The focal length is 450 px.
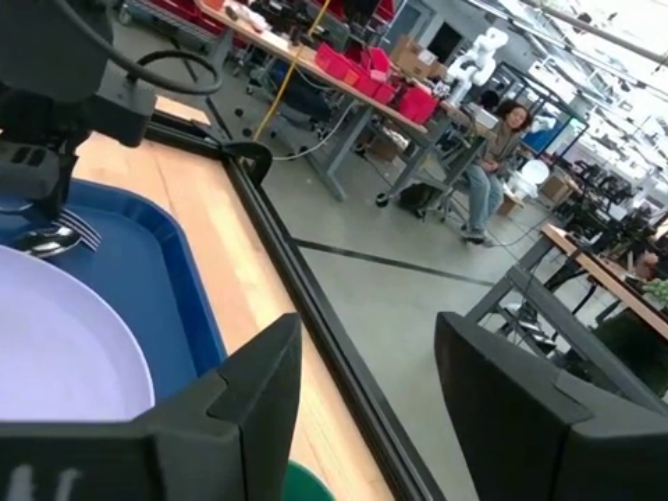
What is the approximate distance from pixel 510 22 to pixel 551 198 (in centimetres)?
194.7

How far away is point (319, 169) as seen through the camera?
3587mm

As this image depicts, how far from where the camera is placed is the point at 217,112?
3.328m

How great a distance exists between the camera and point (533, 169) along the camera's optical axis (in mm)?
4911

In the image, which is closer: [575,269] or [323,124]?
[575,269]

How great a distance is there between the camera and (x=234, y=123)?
3.331 metres

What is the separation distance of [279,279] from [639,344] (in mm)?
2375

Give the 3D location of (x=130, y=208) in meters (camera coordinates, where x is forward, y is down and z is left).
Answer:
(0.466, -0.045, 0.215)

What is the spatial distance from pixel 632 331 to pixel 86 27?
8.845 feet

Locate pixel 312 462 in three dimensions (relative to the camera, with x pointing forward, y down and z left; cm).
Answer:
(36.3, 17.3, 1.8)

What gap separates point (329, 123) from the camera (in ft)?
11.837

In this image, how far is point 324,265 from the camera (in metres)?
2.514

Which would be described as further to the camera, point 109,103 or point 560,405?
point 109,103

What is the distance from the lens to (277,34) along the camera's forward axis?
2640 millimetres

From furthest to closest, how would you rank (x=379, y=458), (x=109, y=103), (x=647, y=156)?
(x=647, y=156), (x=379, y=458), (x=109, y=103)

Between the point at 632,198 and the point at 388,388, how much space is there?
3882 mm

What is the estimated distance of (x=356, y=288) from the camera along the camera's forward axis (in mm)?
2507

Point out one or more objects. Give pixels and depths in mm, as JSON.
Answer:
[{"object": "table", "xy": [416, 128], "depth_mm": 3289}]
